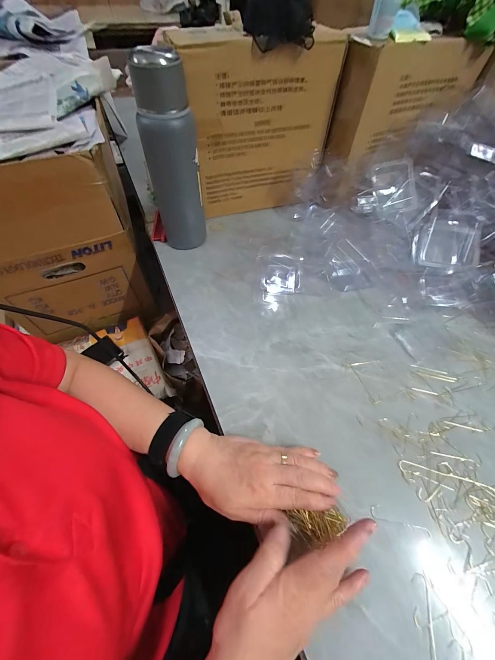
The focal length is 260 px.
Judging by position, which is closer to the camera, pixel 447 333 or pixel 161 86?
pixel 161 86

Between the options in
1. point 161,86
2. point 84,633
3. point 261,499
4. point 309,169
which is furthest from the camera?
point 309,169

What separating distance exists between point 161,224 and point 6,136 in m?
0.294

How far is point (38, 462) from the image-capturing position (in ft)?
0.646

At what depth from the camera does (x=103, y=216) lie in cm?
53.4

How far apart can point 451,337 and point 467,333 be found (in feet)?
0.105

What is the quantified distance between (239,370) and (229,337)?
0.200 ft

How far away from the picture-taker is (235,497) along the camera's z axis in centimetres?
26.5

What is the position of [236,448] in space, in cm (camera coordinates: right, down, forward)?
(-1.2, 13.6, 30.1)

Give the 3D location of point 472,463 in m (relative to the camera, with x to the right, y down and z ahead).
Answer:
(0.281, 0.167, 0.331)

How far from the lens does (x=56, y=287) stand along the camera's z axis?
621 mm

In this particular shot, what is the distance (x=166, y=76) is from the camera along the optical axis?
0.328m

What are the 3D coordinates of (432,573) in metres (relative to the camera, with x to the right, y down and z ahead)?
(0.190, 0.251, 0.272)

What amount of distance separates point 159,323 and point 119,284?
0.150 m

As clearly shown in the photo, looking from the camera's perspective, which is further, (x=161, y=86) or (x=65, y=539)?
(x=161, y=86)

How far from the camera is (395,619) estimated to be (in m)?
0.253

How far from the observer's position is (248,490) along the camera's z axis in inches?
10.52

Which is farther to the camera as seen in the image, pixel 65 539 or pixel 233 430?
pixel 233 430

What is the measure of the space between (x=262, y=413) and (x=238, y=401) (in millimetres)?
37

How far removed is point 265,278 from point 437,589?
445mm

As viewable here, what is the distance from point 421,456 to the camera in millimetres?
332

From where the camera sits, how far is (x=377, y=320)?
0.456 m

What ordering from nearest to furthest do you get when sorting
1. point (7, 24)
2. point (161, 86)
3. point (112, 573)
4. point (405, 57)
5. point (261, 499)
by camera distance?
1. point (112, 573)
2. point (261, 499)
3. point (161, 86)
4. point (405, 57)
5. point (7, 24)
